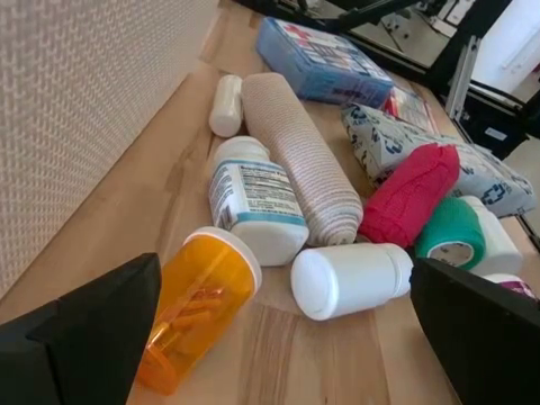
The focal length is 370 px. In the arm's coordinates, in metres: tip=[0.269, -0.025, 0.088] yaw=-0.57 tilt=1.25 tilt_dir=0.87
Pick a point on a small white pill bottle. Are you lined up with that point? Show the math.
Small white pill bottle: pixel (253, 200)
Where the gripper would land if lowered straight down: (199, 393)
Error right in the picture ≈ 0.009 m
Error up in the picture ≈ 0.096 m
Picture right, in the arm's axes = (cos(yaw), sin(yaw)) = (cos(-0.57), sin(-0.57)) = (0.842, -0.540)
Picture up, in the arm's axes = (-sin(yaw), cos(yaw)) = (0.540, 0.842)
Move = error right · picture right + error up · picture up = 0.009 · (0.842, -0.540) + 0.096 · (0.540, 0.842) = (0.059, 0.076) m
Goal = tip + move = (0.269, -0.025) + (0.059, 0.076) = (0.328, 0.051) m
Length of the move = √(0.059² + 0.076²) = 0.096 m
Lined up (within 0.02 m)? 0.096 ≥ 0.02, so no
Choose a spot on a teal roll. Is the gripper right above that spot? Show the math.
Teal roll: pixel (450, 241)
Where the gripper would land if lowered straight down: (199, 393)
Error right in the picture ≈ 0.167 m
Error up in the picture ≈ 0.119 m
Picture right, in the arm's axes = (cos(yaw), sin(yaw)) = (cos(-0.57), sin(-0.57)) = (0.842, -0.540)
Picture up, in the arm's axes = (-sin(yaw), cos(yaw)) = (0.540, 0.842)
Move = error right · picture right + error up · picture up = 0.167 · (0.842, -0.540) + 0.119 · (0.540, 0.842) = (0.205, 0.010) m
Goal = tip + move = (0.269, -0.025) + (0.205, 0.010) = (0.474, -0.015) m
Length of the move = √(0.205² + 0.010²) = 0.205 m
Lined up (within 0.02 m)? 0.205 ≥ 0.02, so no
